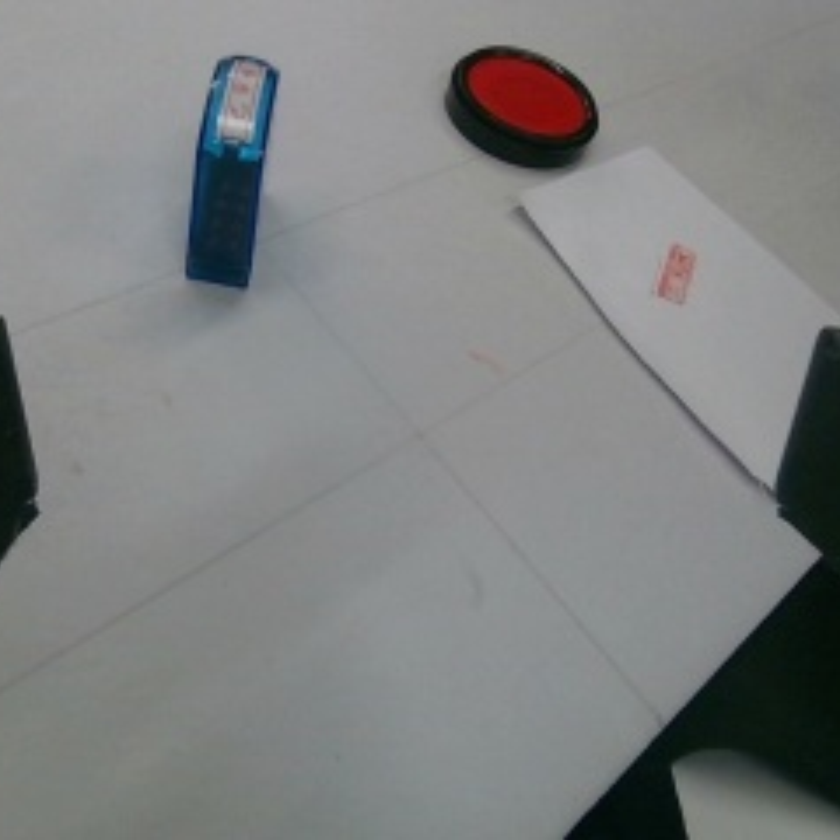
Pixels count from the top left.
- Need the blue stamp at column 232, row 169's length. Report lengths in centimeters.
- close to 6.8 cm
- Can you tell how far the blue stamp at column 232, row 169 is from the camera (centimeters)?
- Looks like 21.7 cm.
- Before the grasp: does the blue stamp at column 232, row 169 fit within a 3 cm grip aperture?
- yes
